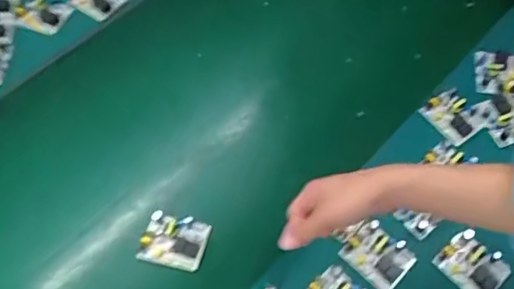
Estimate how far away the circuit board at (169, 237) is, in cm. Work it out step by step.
Edges: (141, 235), (205, 252)
True span ~ 8.8 cm
Span in pixels = sqrt((205 - 141)**2 + (252 - 235)**2) = 66 px
Focal length ~ 530 px
Depth = focal length * true span / span in pixels = 530 * 8.8 / 66 = 70.7 cm
